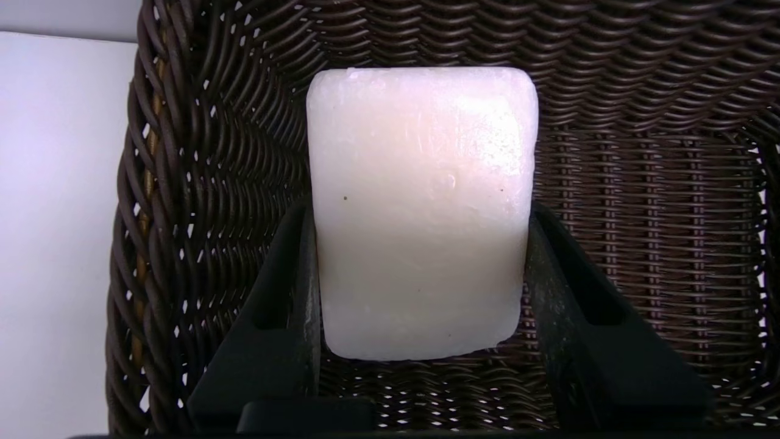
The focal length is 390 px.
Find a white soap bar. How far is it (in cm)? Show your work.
Pixel: (420, 214)
Opposite edges: (421, 67), (424, 359)
Size in pixels = √((424 - 421)² + (359 - 67)²) = 292 px
True size ≈ 8.7 cm
Depth = focal length · true size / size in pixels = 390 · 8.7 / 292 = 11.6 cm
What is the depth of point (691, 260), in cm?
20.1
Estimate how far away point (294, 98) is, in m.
0.180
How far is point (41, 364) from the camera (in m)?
0.210
